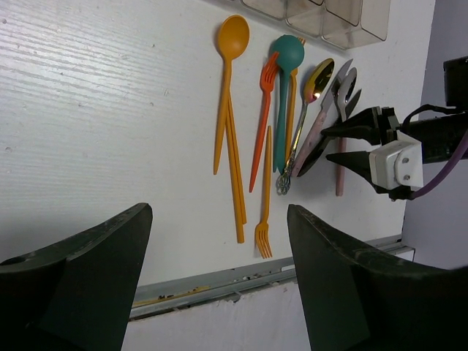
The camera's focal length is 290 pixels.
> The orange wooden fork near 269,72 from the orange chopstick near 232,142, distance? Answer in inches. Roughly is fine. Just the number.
4
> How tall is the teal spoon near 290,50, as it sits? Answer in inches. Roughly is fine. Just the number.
1
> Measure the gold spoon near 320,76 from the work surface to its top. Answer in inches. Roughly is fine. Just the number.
1
